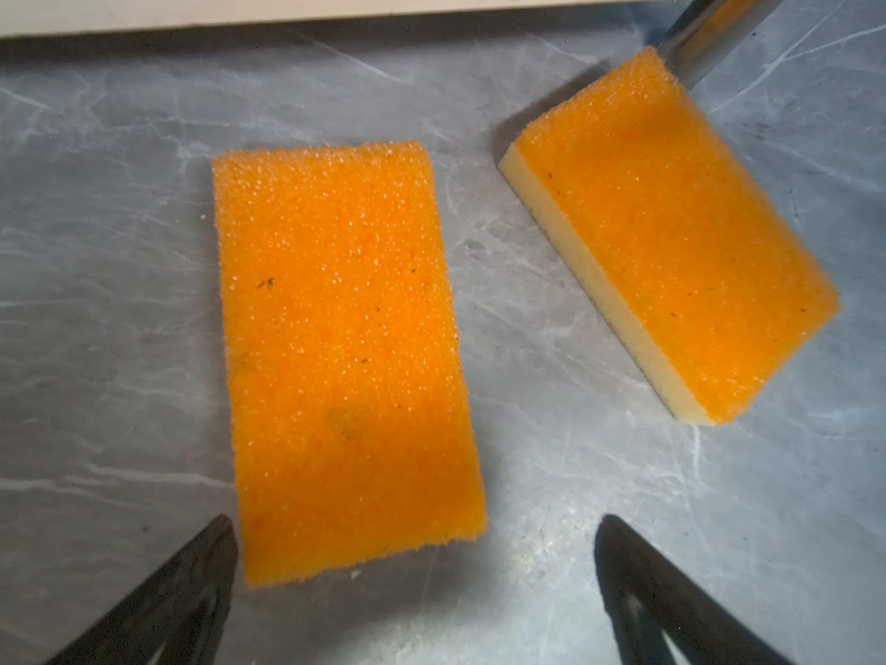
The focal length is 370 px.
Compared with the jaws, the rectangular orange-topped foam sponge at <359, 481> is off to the left.
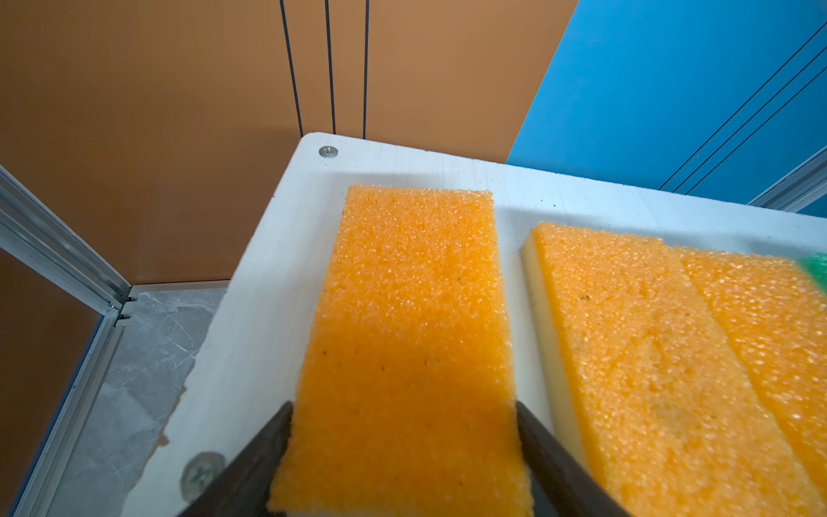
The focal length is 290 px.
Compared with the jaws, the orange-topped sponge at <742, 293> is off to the right.
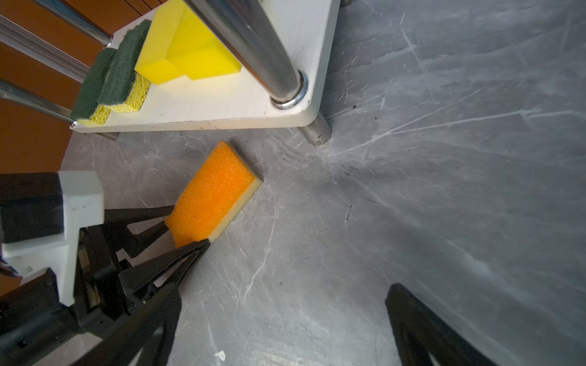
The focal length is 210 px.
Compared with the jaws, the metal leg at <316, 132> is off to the right.
